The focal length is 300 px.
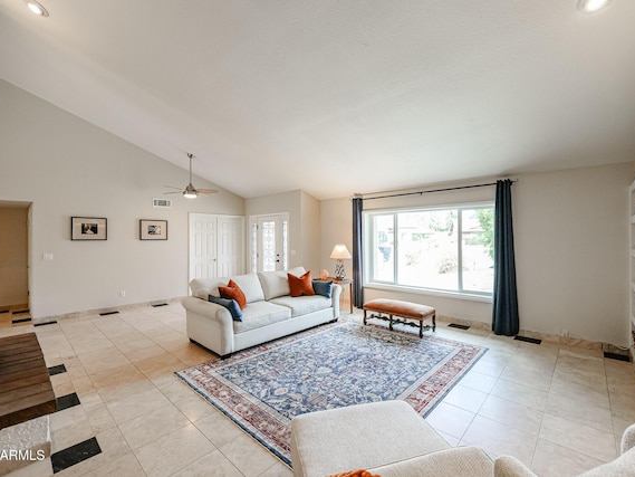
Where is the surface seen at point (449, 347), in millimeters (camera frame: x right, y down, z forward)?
(1681, 1396, 3753)

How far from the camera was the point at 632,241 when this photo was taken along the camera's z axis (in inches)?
133

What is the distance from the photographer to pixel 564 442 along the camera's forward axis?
6.73ft

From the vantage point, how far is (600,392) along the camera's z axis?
8.77 feet

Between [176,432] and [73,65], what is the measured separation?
454 cm

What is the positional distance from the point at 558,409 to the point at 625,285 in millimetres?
2182

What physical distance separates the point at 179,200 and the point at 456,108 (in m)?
5.81

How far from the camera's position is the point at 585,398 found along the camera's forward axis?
259cm

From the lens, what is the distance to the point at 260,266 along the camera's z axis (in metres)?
7.57

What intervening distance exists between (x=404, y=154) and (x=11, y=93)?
619 centimetres

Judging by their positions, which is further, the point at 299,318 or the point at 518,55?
the point at 299,318

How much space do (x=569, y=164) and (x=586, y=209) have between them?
0.61 metres

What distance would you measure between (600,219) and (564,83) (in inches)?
81.4

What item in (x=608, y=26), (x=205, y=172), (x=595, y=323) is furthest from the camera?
(x=205, y=172)

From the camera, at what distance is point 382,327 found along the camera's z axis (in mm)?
4577

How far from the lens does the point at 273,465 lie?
1.89 metres

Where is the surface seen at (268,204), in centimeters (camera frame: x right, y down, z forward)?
(-118, -80, 713)

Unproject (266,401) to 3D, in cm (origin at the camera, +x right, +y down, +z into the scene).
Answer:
(-45, 143, 259)

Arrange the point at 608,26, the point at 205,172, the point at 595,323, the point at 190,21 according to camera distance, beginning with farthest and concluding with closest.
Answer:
the point at 205,172
the point at 595,323
the point at 190,21
the point at 608,26

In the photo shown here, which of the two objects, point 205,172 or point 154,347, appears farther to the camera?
point 205,172

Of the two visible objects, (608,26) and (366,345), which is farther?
(366,345)

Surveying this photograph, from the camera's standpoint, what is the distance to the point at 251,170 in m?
5.81

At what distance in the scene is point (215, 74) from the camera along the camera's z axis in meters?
3.26
